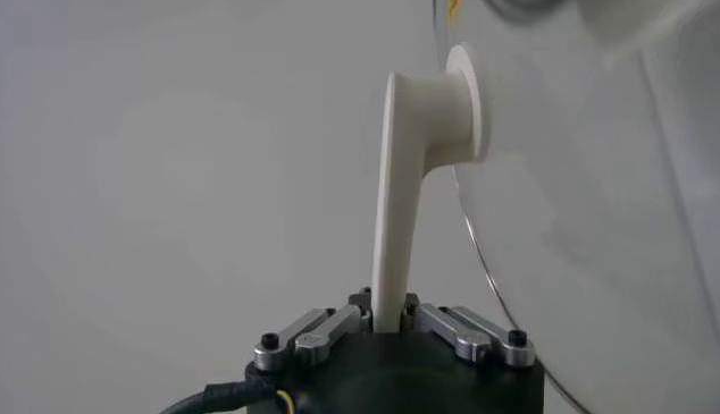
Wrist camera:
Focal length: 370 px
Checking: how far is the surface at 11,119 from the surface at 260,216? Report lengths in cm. 37.5 cm
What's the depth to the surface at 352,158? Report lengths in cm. 49.0 cm
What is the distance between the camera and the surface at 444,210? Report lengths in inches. 19.2 in
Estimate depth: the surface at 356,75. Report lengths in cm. 48.5 cm
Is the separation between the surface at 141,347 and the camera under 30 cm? Nope
